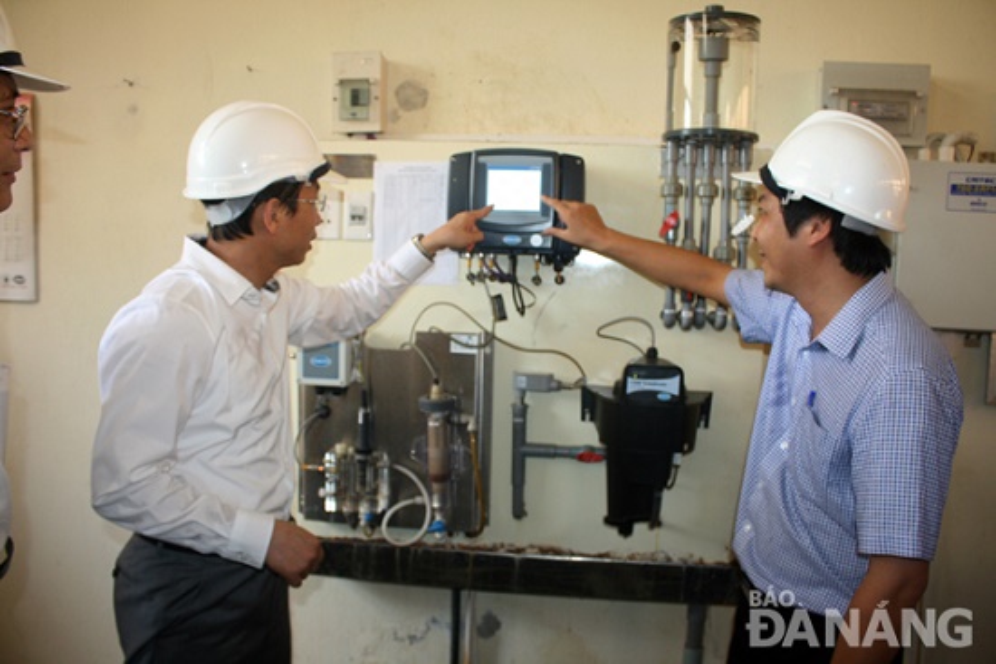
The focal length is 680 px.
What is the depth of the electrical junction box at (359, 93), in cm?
202.9
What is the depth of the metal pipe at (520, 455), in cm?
193.9
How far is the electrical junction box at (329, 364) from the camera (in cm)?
188.6
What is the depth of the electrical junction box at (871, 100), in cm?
197.7
